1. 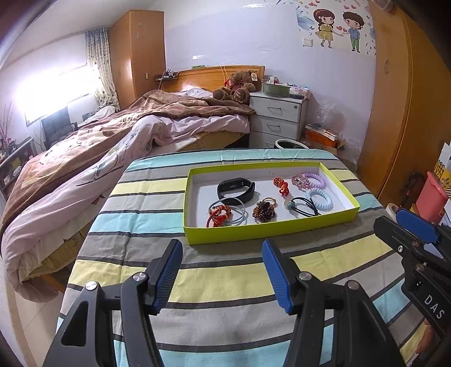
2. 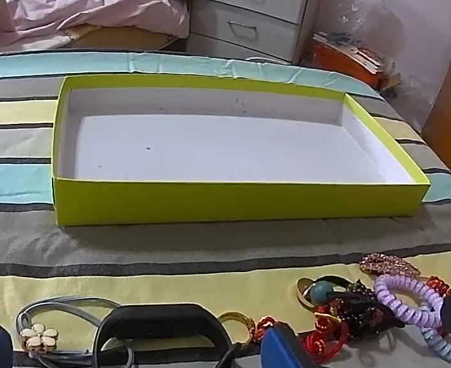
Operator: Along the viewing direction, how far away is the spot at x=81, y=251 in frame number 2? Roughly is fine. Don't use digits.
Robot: twenty centimetres
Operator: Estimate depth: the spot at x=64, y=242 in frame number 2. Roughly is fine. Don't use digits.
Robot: twenty centimetres
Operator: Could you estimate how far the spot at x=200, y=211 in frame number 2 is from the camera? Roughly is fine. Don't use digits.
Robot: twenty-three centimetres
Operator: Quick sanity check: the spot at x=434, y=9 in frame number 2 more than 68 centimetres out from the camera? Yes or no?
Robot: yes
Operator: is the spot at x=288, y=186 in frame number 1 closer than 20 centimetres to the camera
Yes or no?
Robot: no
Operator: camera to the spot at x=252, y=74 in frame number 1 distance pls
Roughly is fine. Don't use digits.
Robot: one hundred twenty-four centimetres
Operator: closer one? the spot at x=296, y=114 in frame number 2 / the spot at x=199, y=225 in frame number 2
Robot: the spot at x=199, y=225 in frame number 2
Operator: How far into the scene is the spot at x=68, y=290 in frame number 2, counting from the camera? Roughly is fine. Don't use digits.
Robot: eighteen centimetres
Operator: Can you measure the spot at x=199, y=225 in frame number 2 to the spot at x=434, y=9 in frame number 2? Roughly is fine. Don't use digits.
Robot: one hundred sixty-four centimetres
